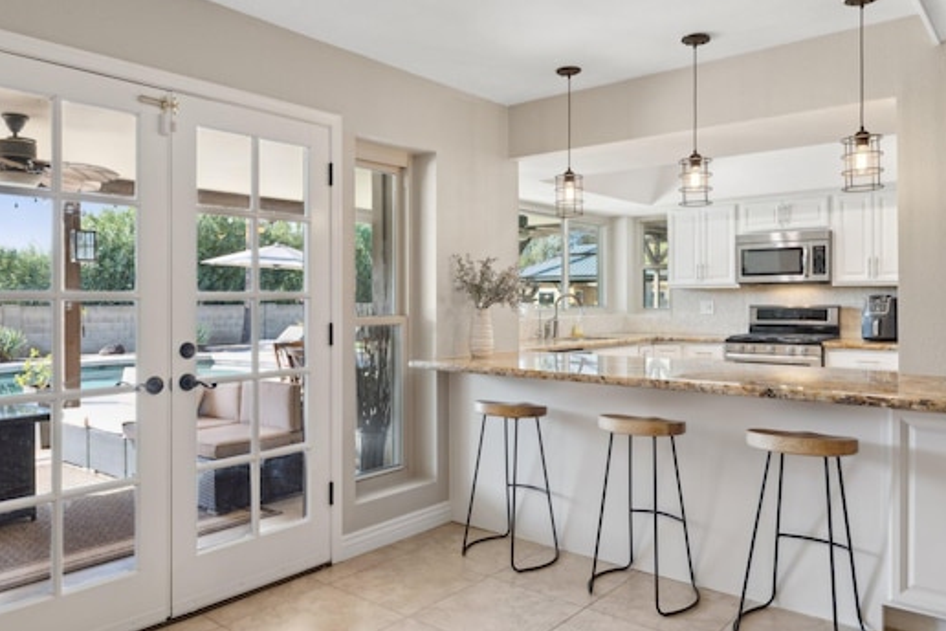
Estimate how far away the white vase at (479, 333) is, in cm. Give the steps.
Edge pixels: (481, 308), (481, 358)
True size ≈ 27.4 cm
Size in the image = 358 − 308 = 50 px
Focal length ≈ 720 px
Depth = focal length × true size / size in the image = 720 × 27.4 / 50 = 394.6 cm
